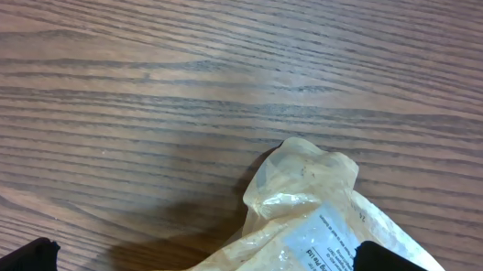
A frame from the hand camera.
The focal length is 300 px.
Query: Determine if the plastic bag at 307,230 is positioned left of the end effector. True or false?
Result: False.
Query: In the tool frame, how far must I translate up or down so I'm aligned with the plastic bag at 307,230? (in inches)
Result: Down by 1.2 inches.
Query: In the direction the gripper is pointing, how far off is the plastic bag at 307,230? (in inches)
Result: 1.9 inches.
